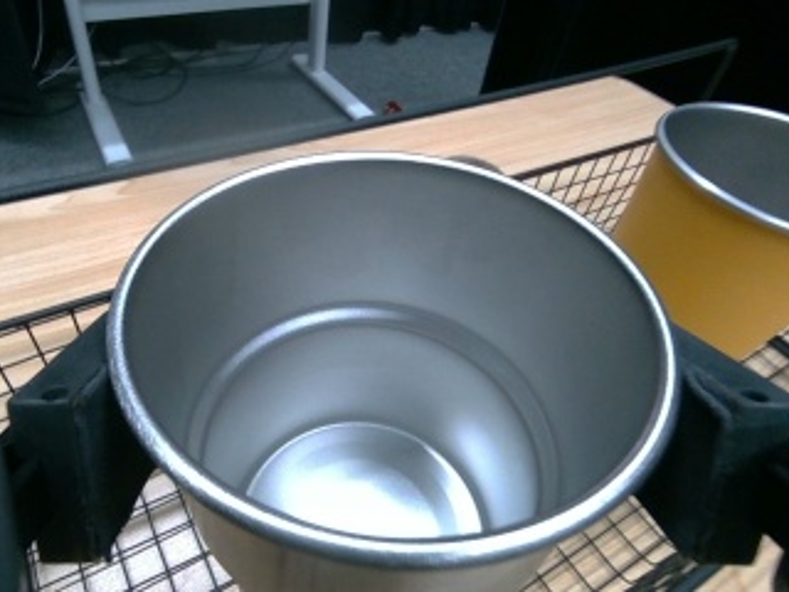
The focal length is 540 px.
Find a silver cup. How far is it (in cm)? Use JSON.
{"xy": [390, 371], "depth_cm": 13.3}
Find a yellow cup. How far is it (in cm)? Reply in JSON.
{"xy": [735, 233], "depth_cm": 16.8}
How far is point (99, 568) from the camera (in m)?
0.183
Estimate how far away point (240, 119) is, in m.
1.626
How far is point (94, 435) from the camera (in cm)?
6.8
